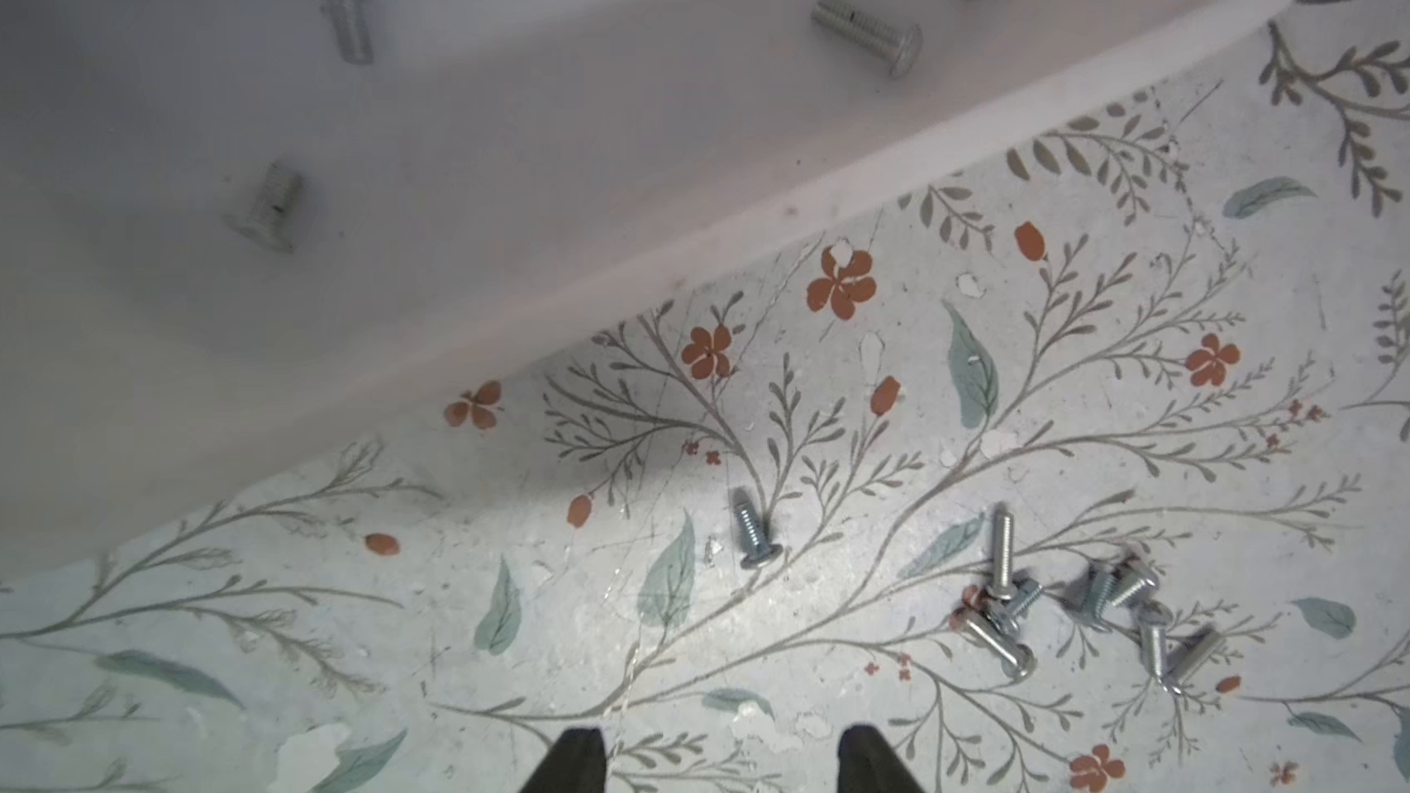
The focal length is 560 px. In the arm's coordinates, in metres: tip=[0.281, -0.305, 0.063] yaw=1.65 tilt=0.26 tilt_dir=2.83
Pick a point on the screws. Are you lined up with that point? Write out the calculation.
Screws: pixel (755, 535)
Where the gripper would land: (714, 588)
Offset right in the image ~ 0.011 m
Offset up in the image ~ 0.014 m
Image right, in the arm's axes = (cos(yaw), sin(yaw)) = (cos(1.65), sin(1.65)) = (-0.079, 0.997)
Image up, in the arm's axes = (-sin(yaw), cos(yaw)) = (-0.997, -0.079)
Move = offset right * image right + offset up * image up = 0.011 * (-0.079, 0.997) + 0.014 * (-0.997, -0.079) = (-0.015, 0.010) m
Goal = tip + move = (0.281, -0.305) + (-0.015, 0.010) = (0.266, -0.295) m
Distance to move = sqrt((-0.015)**2 + 0.010**2) = 0.018 m
Lined up (within 0.02 m)? 0.018 < 0.02, so yes
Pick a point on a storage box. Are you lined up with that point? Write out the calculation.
Storage box: pixel (575, 163)
Where the gripper would land: (714, 588)
Offset right in the image ~ -0.029 m
Offset up in the image ~ 0.100 m
Image right, in the arm's axes = (cos(yaw), sin(yaw)) = (cos(1.65), sin(1.65)) = (-0.079, 0.997)
Image up, in the arm's axes = (-sin(yaw), cos(yaw)) = (-0.997, -0.079)
Move = offset right * image right + offset up * image up = -0.029 * (-0.079, 0.997) + 0.100 * (-0.997, -0.079) = (-0.097, -0.037) m
Goal = tip + move = (0.281, -0.305) + (-0.097, -0.037) = (0.184, -0.342) m
Distance to move = sqrt((-0.097)**2 + (-0.037)**2) = 0.104 m
Lined up (within 0.02 m)? 0.104 >= 0.02, so no
